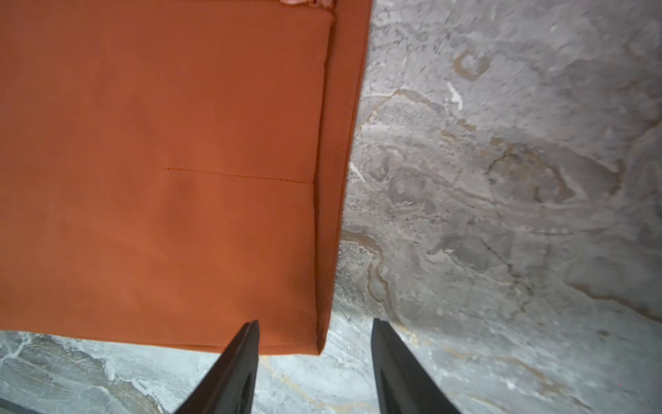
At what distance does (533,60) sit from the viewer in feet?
0.324

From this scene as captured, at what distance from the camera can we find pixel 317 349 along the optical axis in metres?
0.131

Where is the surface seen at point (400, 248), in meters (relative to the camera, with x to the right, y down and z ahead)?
(0.041, 0.021, 0.118)

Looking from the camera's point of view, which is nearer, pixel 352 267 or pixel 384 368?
pixel 384 368

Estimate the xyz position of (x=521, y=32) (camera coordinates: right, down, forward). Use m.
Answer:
(0.086, -0.068, 0.099)

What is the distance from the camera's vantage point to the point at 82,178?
0.432 ft

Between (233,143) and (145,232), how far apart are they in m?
0.068

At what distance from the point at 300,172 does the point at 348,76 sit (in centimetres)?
5.0

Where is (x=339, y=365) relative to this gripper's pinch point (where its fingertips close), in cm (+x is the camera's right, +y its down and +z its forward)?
(1.0, 3.4, 3.6)

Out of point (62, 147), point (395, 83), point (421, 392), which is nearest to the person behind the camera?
point (421, 392)

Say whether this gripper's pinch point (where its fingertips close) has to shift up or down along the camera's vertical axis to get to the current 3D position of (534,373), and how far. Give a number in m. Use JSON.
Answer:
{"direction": "down", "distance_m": 0.025}

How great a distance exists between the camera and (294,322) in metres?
0.132

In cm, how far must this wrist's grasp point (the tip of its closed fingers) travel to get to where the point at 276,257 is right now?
4.8

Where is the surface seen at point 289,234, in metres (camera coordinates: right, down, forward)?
(-0.017, 0.015, 0.127)

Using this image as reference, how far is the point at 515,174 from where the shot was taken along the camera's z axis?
0.342 feet

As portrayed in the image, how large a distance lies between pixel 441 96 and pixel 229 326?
16.1 cm

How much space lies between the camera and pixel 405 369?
7.1 centimetres

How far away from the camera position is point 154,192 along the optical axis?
124 mm

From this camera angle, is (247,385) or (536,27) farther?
(536,27)

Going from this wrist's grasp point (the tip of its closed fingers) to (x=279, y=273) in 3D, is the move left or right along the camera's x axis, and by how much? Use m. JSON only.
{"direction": "left", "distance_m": 0.023}

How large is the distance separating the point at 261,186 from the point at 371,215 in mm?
59

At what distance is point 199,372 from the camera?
148 mm

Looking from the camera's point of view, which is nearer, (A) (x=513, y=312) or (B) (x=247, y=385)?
(B) (x=247, y=385)

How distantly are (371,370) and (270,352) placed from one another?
58 millimetres

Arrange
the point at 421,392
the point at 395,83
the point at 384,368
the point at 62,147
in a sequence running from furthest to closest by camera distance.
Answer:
the point at 62,147 > the point at 395,83 > the point at 384,368 > the point at 421,392

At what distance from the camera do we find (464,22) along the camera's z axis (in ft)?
0.335

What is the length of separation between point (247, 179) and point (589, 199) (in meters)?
0.157
